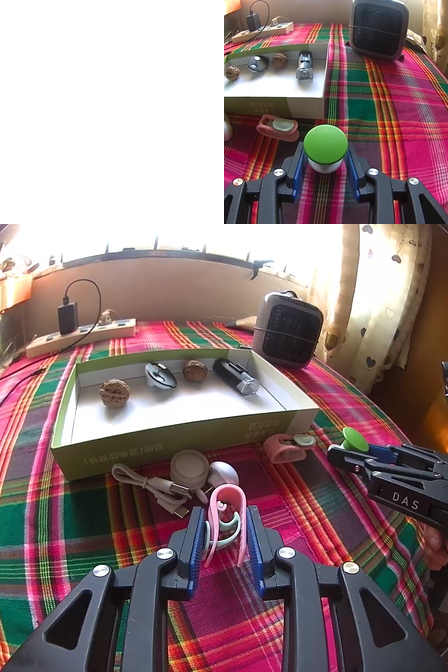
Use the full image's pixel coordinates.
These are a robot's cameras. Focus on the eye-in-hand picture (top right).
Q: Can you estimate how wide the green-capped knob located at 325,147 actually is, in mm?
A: 32 mm wide.
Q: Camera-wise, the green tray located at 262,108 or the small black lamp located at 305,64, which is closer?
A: The green tray is in front.
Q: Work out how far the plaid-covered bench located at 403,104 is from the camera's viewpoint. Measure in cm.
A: It's 17.6 cm away.
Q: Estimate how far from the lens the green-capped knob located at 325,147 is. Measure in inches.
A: Approximately 3.9 in.
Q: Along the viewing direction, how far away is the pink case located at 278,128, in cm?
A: 13.1 cm or so.
